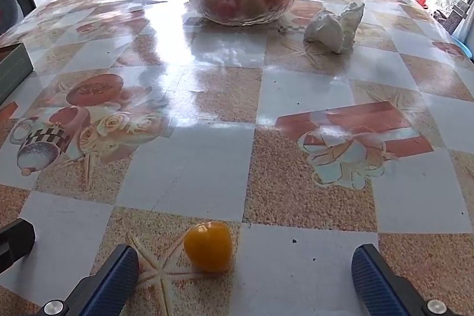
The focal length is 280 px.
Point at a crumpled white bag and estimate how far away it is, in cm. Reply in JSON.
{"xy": [336, 26], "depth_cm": 19.2}
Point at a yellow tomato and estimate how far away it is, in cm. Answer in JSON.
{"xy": [207, 245], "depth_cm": 10.3}
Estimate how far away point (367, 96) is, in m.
0.184
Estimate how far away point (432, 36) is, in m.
0.262
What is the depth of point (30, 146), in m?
0.159
